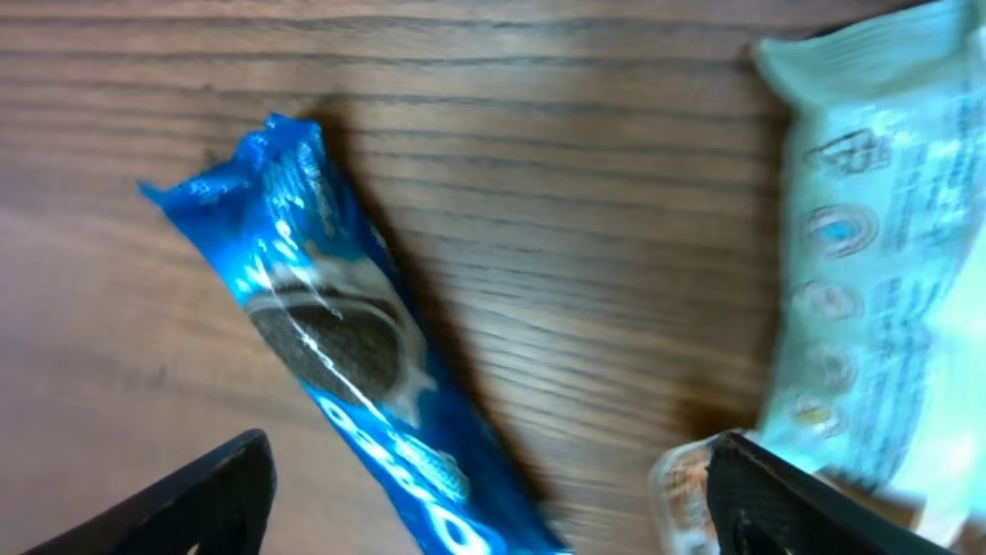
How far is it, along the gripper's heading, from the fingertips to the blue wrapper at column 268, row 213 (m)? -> 0.055 m
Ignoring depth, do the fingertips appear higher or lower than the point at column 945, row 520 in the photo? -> higher
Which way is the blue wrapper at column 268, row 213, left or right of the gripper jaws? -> left
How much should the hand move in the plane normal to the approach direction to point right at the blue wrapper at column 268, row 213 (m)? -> 0.059 m to the left, 0.031 m up
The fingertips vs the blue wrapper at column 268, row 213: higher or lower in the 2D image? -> lower
